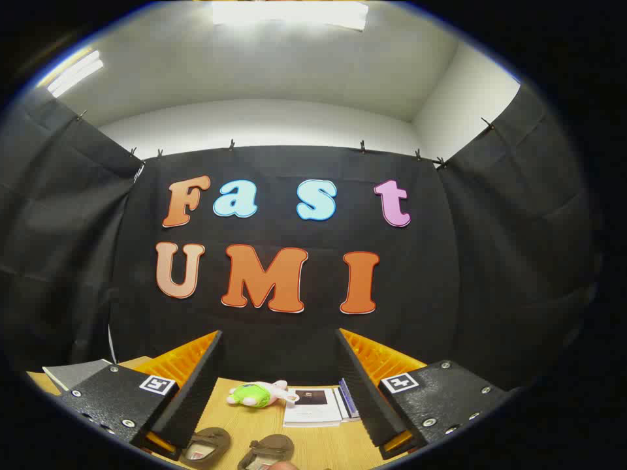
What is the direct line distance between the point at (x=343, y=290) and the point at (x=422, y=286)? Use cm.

Approximately 38.5 cm

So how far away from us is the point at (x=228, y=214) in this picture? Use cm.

Approximately 99.9 cm

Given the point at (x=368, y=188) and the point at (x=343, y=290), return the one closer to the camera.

The point at (x=343, y=290)

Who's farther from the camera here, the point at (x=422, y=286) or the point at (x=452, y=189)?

The point at (x=452, y=189)

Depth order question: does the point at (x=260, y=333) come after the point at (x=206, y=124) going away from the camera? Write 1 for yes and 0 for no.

0

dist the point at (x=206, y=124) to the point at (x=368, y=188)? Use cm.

Approximately 184.8 cm

